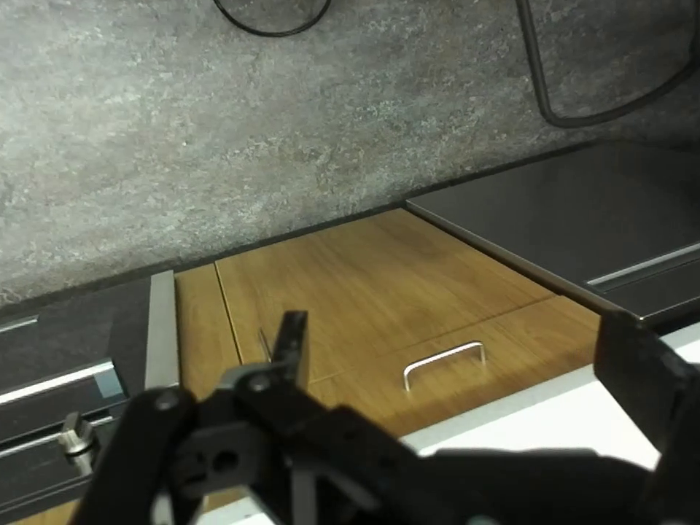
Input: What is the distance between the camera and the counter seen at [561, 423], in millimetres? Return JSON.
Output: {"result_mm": 565}
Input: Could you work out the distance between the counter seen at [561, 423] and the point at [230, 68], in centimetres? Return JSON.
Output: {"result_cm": 98.9}
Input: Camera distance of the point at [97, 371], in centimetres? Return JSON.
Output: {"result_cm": 70.5}
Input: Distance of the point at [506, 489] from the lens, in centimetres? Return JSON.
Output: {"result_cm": 8.7}
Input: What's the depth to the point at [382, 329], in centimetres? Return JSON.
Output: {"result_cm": 77.6}
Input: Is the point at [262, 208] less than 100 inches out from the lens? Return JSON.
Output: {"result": true}
